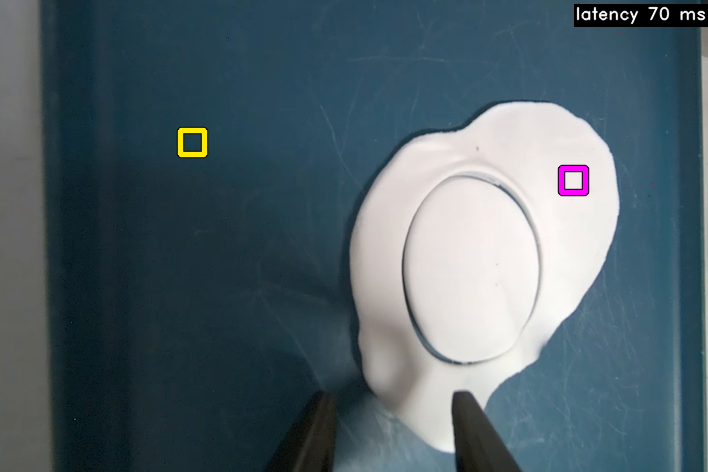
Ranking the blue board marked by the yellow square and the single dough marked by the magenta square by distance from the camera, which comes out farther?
The single dough

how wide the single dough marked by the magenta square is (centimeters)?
13.5 centimetres

